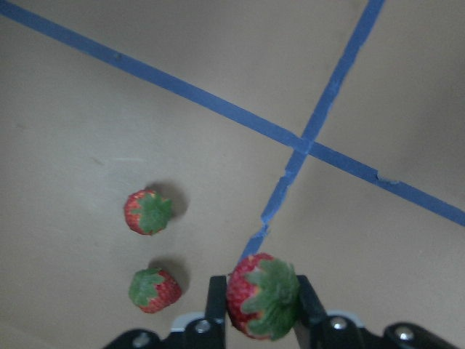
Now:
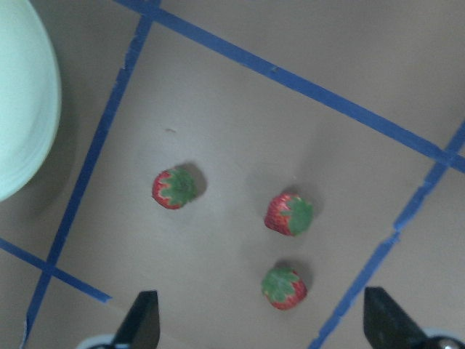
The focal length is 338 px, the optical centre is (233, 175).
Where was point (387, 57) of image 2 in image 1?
[234, 40]
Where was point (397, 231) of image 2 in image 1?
[266, 224]
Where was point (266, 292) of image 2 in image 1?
[131, 296]
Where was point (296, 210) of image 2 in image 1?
[146, 207]
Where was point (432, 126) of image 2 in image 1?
[288, 112]
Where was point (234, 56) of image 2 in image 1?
[74, 43]
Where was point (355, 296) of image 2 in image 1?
hidden
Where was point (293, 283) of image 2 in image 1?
[157, 285]
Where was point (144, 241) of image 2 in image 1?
[7, 248]
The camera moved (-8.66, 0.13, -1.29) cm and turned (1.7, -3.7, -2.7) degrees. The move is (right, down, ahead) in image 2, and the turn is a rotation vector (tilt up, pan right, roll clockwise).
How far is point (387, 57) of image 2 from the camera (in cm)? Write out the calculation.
In image 1: (234, 40)
Lens distortion: small
Corrected for the turn = (234, 40) rotated by (-1.7, 3.7, 2.7) degrees = (262, 52)
Parallax in x = 262 - 387 = -125 px
Pixels from centre = 262 - 233 = 29 px
Depth = (focal length * move right - pixels from centre * move ahead) / parallax = (338 * (-8.66) - 29 * (-1.29)) / (-125) = (-2927.08 - (-37.41)) / (-125) = -2889.67 / (-125) = 23.1 cm
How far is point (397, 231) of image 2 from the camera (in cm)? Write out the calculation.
In image 1: (266, 224)
Lens distortion: small
Corrected for the turn = (266, 224) rotated by (-1.7, 3.7, 2.7) degrees = (286, 237)
Parallax in x = 286 - 397 = -111 px
Pixels from centre = 286 - 233 = 53 px
Depth = (focal length * move right - pixels from centre * move ahead) / parallax = (338 * (-8.66) - 53 * (-1.29)) / (-111) = (-2927.08 - (-68.37)) / (-111) = -2858.71 / (-111) = 25.8 cm
